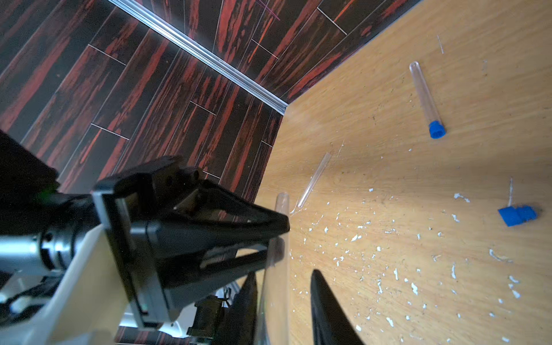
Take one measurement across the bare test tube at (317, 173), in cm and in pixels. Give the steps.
True size ≈ 15.2 cm
Endpoints: (298, 207), (329, 153)
Apparent size = √((329 - 298)² + (207 - 153)²) = 62 px
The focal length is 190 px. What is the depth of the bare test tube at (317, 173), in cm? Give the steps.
Distance = focal length · true size / apparent size = 190 · 15.2 / 62 = 46.6 cm
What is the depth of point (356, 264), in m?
0.30
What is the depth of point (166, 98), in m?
0.76
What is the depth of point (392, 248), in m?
0.26
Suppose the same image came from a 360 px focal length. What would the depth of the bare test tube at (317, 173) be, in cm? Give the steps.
Distance = focal length · true size / apparent size = 360 · 15.2 / 62 = 88.3 cm
